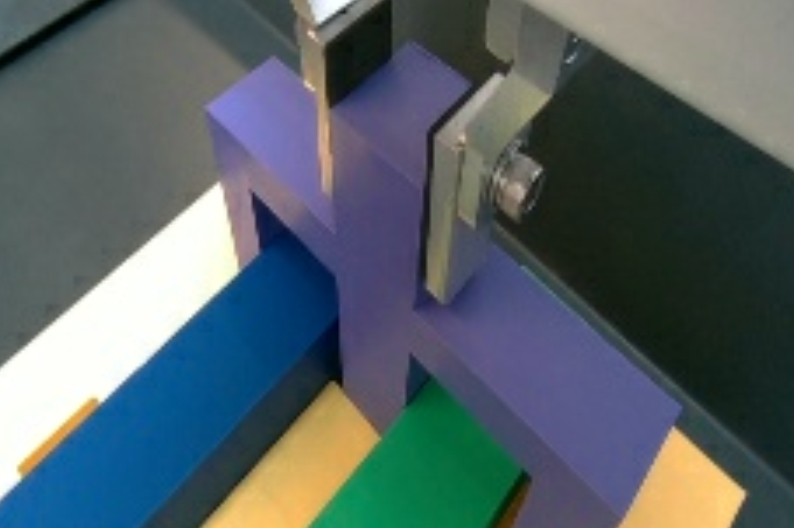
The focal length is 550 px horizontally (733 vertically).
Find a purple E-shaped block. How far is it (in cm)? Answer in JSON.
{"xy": [589, 428], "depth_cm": 13.1}
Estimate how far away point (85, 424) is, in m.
0.178
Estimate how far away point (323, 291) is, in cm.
20.0
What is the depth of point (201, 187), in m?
0.331
